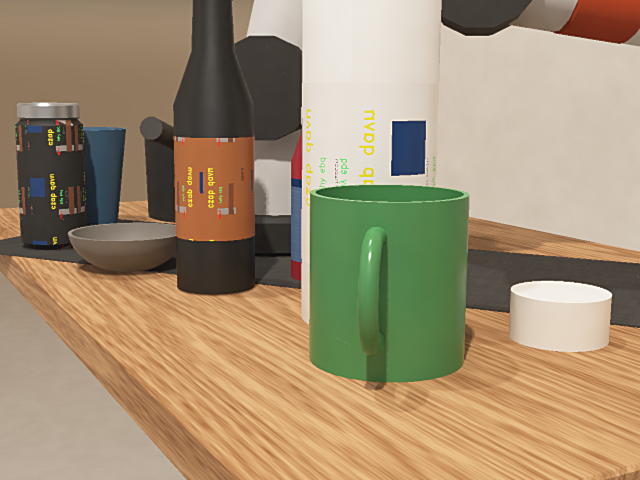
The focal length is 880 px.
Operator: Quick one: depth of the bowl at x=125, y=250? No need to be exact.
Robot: 703 mm
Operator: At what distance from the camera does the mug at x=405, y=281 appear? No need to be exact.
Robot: 452 mm
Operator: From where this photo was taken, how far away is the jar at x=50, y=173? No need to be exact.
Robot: 811 mm
